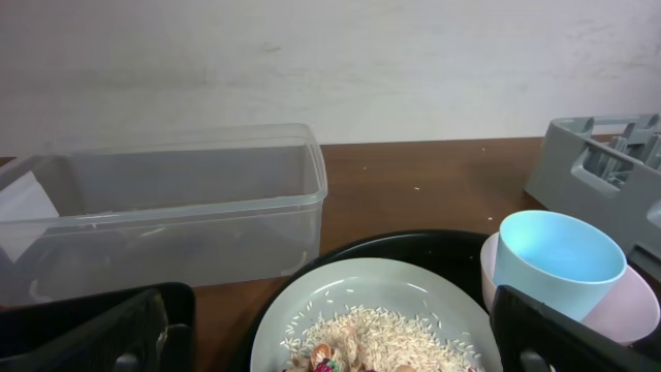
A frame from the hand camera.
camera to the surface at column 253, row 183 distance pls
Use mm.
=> 454
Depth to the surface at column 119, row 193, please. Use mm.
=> 434
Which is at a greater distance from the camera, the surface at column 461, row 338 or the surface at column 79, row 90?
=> surface at column 79, row 90
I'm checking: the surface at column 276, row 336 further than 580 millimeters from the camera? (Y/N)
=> N.
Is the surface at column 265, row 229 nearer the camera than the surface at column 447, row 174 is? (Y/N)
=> Y.
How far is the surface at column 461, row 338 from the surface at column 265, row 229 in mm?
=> 186
